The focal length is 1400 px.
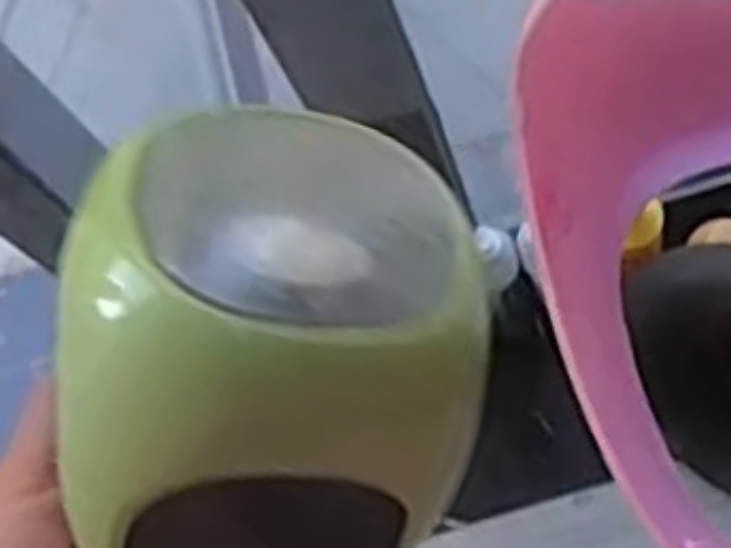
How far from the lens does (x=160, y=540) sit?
0.40 metres

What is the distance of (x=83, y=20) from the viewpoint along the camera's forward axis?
1.83m

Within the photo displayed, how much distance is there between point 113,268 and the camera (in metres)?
0.36

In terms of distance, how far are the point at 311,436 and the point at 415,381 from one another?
0.03 metres

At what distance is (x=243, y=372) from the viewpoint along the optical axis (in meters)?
0.34

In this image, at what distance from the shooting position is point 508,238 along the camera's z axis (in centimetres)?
129.3

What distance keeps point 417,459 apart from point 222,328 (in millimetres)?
68

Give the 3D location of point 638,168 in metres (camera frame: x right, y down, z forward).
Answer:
(0.060, -0.023, 0.303)

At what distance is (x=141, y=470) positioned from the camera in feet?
1.19

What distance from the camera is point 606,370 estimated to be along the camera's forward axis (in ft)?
0.97

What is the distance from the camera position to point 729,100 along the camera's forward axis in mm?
307

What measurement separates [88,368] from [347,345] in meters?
0.07

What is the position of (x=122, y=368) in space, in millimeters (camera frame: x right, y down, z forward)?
(-58, 23, 360)

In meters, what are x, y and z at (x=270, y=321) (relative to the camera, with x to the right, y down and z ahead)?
(-0.021, 0.011, 0.342)

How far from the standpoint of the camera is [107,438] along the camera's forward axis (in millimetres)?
365
